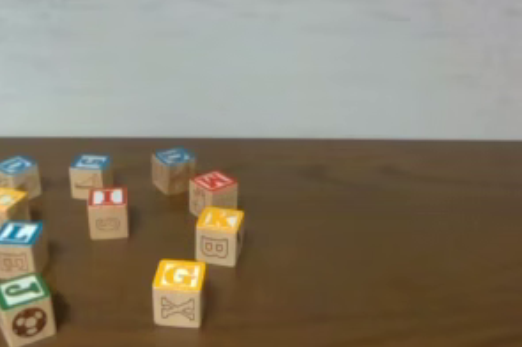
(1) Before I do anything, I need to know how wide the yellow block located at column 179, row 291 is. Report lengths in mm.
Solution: 31 mm
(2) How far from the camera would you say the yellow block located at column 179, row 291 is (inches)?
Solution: 13.7 in
